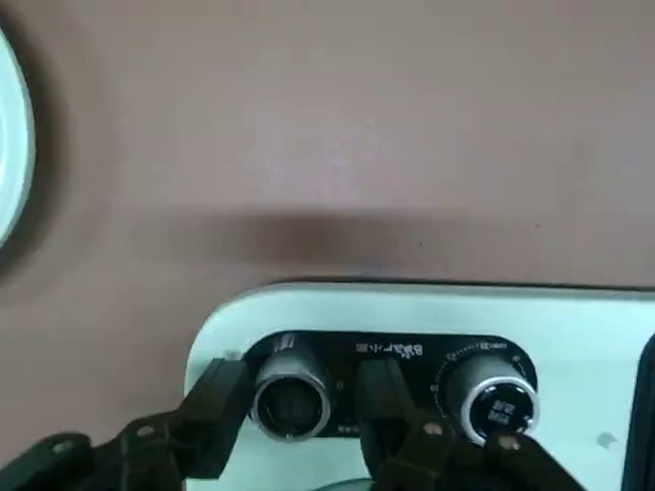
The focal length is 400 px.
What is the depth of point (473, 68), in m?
0.212
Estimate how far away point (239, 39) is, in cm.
20.8
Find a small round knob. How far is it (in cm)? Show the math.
Pixel: (489, 398)
Edge pixels: (458, 421), (522, 376)
Size in the image = sqrt((522 - 458)**2 + (421 - 376)**2) = 78 px
Real size ~ 3.1 cm
Depth = focal length * real size / size in the image = 400 * 3.1 / 78 = 15.9 cm
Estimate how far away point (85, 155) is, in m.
0.214
